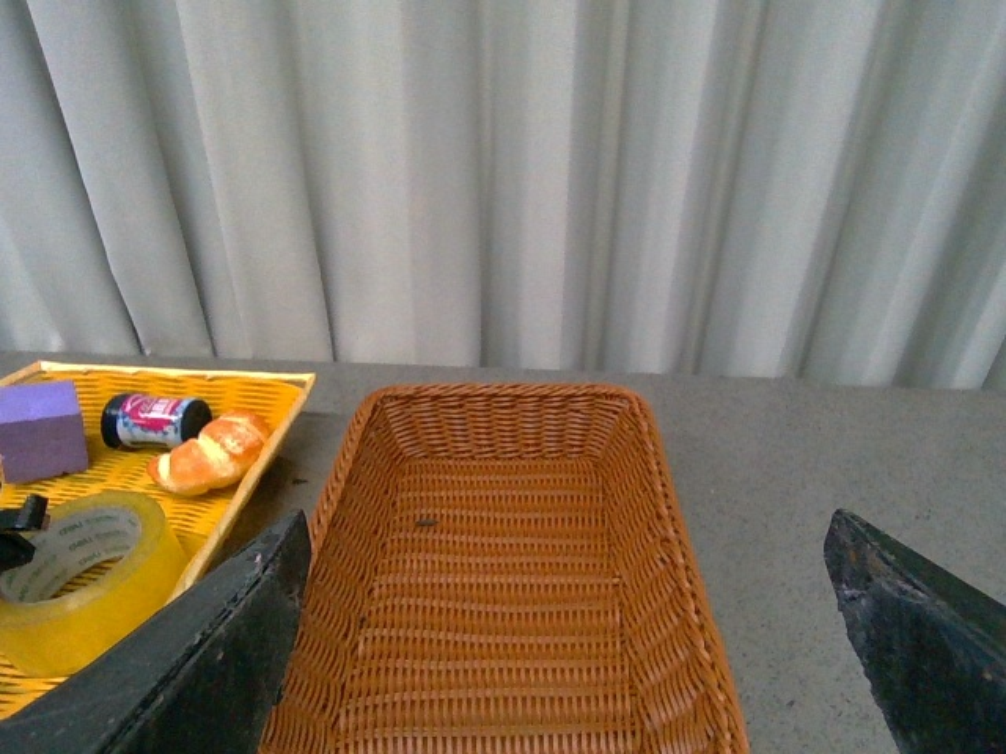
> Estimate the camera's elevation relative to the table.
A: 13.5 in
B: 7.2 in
A
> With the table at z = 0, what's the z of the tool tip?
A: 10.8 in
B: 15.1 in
A
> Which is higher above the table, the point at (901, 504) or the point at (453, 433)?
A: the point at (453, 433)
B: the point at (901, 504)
A
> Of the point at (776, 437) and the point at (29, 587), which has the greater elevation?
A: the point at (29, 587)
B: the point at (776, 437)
A
